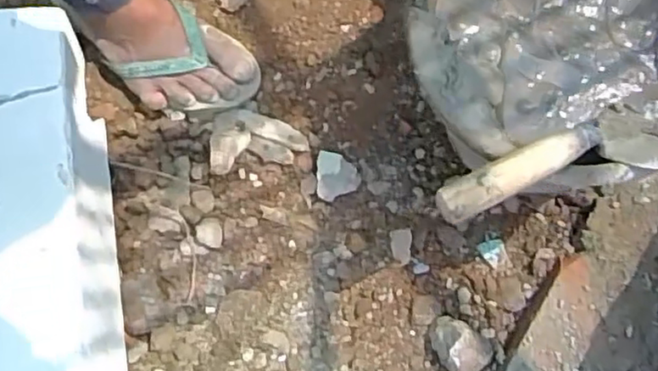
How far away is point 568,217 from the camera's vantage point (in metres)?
0.695

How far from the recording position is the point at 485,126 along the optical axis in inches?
20.50

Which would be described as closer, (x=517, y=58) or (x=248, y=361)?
(x=517, y=58)

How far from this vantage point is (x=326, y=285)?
27.65 inches

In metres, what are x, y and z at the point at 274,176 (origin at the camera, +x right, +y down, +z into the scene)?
(-0.063, -0.011, 0.733)

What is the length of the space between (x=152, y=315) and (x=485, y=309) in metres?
0.358

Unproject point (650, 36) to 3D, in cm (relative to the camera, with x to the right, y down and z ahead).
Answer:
(30.6, -14.2, 60.0)

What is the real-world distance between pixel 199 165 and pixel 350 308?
236 mm

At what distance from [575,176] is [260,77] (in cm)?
38.3

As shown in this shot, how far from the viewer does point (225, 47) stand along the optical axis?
72.6 cm

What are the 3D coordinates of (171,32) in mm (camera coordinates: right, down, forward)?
(-172, -167, 702)

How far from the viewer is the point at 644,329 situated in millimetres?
651

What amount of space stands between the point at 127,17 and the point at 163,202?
0.206 metres

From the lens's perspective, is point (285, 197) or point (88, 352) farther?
point (285, 197)

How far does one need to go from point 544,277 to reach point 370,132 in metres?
0.256

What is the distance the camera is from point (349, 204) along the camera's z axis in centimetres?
72.1

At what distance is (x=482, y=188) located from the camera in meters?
0.477

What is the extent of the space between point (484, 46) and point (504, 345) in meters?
0.316

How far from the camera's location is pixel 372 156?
740mm

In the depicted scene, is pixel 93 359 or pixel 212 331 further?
pixel 212 331

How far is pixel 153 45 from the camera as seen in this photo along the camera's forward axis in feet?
2.322
